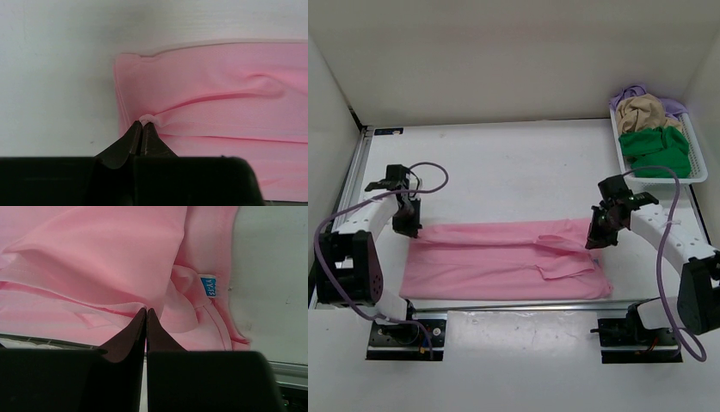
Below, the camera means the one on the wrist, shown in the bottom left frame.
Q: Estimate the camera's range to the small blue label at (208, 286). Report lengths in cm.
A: 19.1
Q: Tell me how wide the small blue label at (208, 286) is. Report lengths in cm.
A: 1.1
